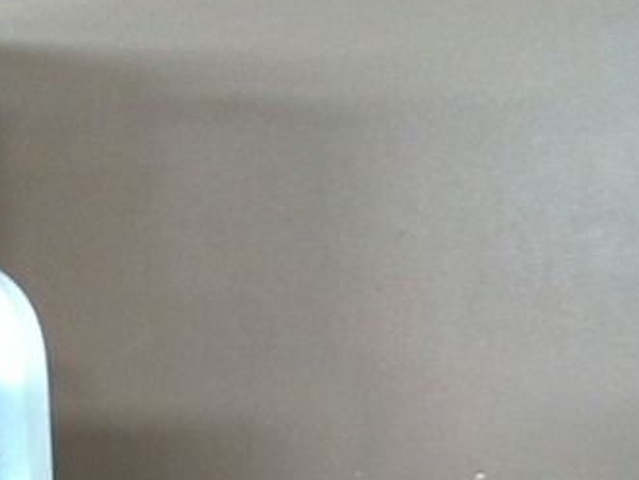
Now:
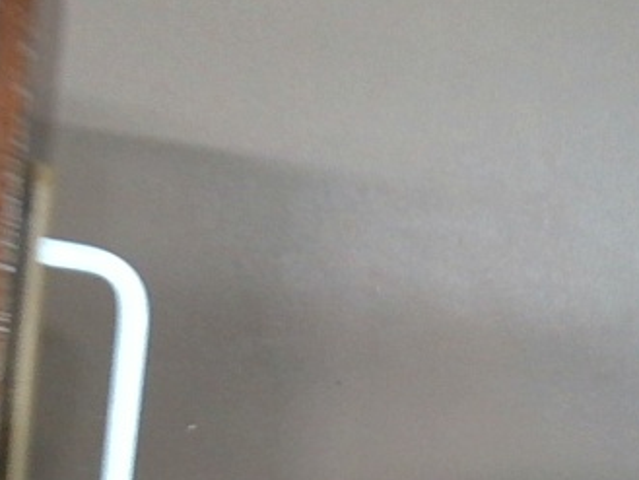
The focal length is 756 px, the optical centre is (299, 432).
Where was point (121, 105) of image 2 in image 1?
[354, 60]
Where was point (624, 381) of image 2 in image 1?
out of view
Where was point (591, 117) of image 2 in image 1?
out of view
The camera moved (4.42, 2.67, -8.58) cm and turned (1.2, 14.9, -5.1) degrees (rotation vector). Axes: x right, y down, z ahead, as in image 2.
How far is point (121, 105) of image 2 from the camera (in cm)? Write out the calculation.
Match in image 1: (354, 60)
Lens distortion: small
Corrected for the turn = (354, 60) rotated by (-1.2, -14.9, 5.1) degrees = (189, 74)
Parallax in x = 189 - 121 = 68 px
Pixels from centre = 189 - 299 = -110 px
Depth = (focal length * move right - pixels from centre * move ahead) / parallax = (756 * 4.42 - (-110) * (-8.58)) / 68 = (3341.52 - 943.8) / 68 = 2397.72 / 68 = 35.3 cm
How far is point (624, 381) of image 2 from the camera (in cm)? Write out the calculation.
Match in image 1: out of view, so can't triangulate
Depth by eye ≈ 40.4 cm
